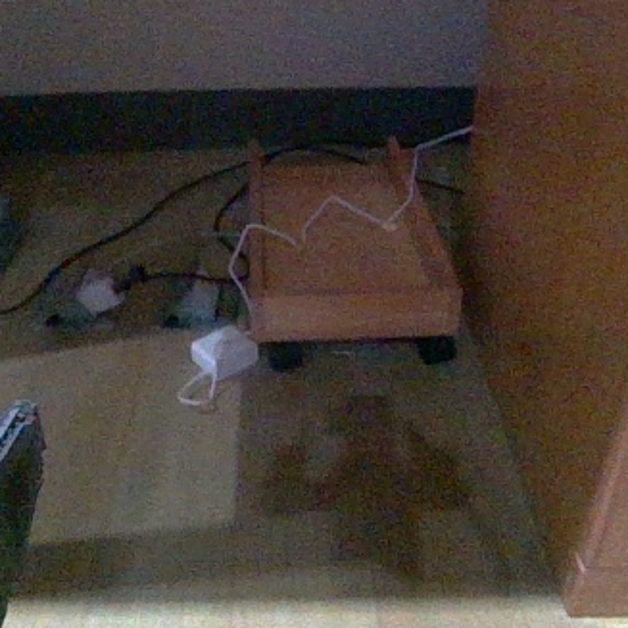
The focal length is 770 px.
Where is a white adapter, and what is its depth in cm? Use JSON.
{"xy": [221, 352], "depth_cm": 94.7}
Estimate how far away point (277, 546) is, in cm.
73.7
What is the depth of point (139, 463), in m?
0.833
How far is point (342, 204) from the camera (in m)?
1.200
